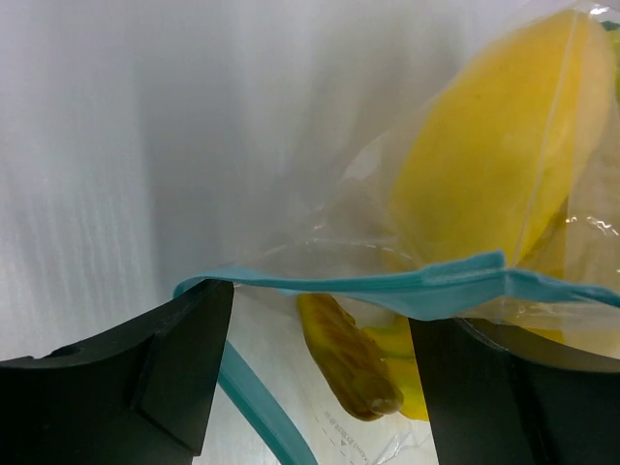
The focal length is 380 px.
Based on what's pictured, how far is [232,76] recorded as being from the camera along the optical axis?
0.463 feet

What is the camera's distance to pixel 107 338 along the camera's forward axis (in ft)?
0.277

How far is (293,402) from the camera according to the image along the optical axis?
174 mm

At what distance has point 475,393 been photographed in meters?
0.083

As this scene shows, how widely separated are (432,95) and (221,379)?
0.161m

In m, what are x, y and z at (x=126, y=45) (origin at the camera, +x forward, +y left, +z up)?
(0.125, 0.063, 0.063)

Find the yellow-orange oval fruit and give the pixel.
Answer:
[484, 165]

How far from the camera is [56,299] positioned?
0.127 m

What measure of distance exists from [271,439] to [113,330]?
0.104m

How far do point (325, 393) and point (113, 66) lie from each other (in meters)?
0.160

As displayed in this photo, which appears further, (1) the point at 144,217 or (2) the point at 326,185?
(2) the point at 326,185

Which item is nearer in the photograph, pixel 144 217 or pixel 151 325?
pixel 151 325

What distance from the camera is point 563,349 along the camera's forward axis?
0.249 ft

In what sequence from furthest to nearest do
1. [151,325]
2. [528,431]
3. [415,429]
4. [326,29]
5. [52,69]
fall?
[415,429], [326,29], [52,69], [151,325], [528,431]

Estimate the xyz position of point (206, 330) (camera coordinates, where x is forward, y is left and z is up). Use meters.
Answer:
(0.118, 0.034, -0.031)

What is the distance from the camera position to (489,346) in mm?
78

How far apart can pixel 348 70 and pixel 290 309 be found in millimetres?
106

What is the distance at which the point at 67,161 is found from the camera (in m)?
0.122
